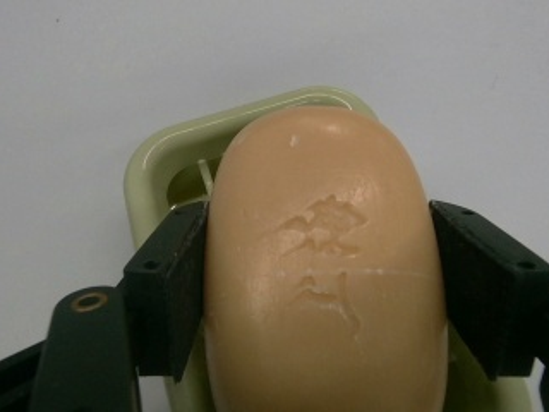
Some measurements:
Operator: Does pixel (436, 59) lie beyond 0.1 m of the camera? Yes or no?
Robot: yes
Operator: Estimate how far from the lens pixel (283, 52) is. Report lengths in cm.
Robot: About 17.4 cm.
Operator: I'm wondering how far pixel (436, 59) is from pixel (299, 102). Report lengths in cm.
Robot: roughly 8.9 cm
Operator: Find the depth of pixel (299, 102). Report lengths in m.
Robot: I'd say 0.125 m.
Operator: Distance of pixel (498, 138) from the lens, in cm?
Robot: I'd estimate 15.4 cm.
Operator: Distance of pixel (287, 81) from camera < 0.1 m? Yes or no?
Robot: no
